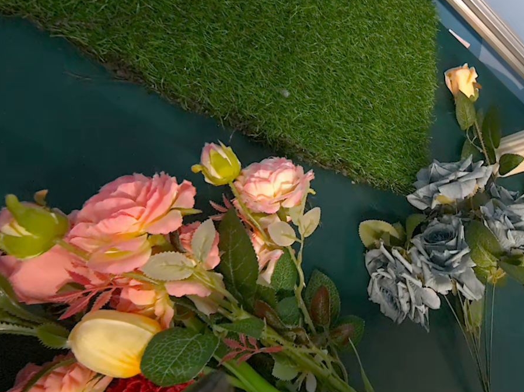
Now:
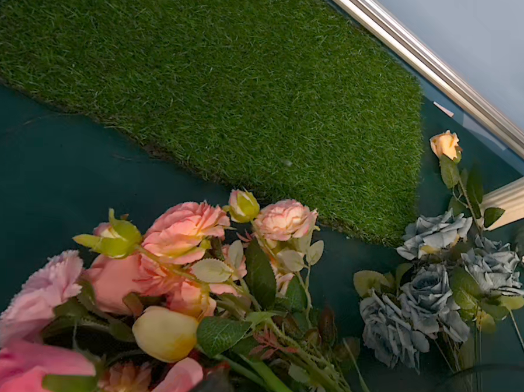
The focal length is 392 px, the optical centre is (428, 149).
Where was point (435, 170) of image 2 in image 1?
[449, 108]
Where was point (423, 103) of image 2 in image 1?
[439, 30]
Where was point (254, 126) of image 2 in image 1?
[244, 45]
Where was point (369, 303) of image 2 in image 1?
[375, 256]
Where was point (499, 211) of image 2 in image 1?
[517, 158]
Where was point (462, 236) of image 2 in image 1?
[480, 186]
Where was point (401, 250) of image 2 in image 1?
[412, 198]
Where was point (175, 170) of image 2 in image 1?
[148, 96]
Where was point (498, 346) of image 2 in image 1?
[506, 298]
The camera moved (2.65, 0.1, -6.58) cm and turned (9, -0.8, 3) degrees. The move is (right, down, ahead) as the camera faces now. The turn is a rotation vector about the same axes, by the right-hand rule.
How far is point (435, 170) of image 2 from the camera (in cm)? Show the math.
Match in image 1: (449, 108)
Lens distortion: small
Without the rotation = (449, 108) rotated by (-9, 0.8, -3) degrees = (454, 169)
Shift in x = 454 - 435 = 19 px
Pixels from centre = 454 - 428 = 26 px
Depth = (focal length · move right - pixels from centre · move ahead) / shift = (392 · 2.65 - 26 · (-6.58)) / 19 = (1038.8 - (-171.08)) / 19 = 1209.88 / 19 = 63.7 cm
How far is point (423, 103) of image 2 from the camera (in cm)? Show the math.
Match in image 1: (439, 30)
Lens distortion: small, but non-square pixels can throw off triangulation
Depth ≈ 66.9 cm
